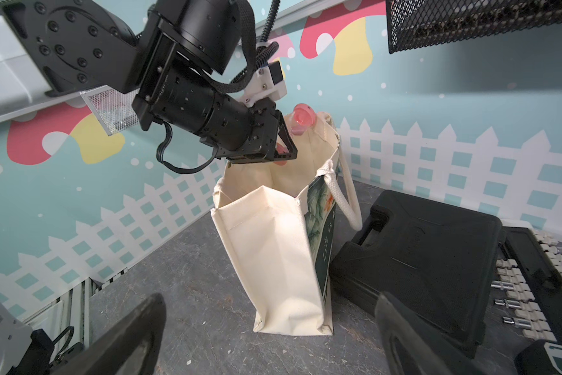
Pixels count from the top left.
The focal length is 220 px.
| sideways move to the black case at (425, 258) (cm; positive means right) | +23.3 |
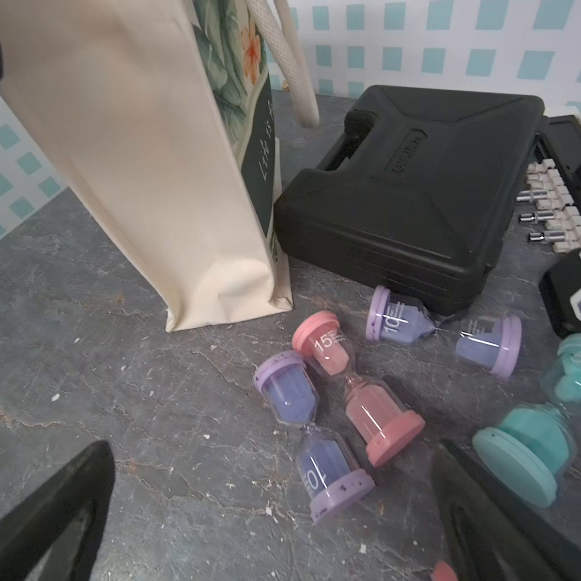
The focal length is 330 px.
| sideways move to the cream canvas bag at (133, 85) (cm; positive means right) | -7.8 |
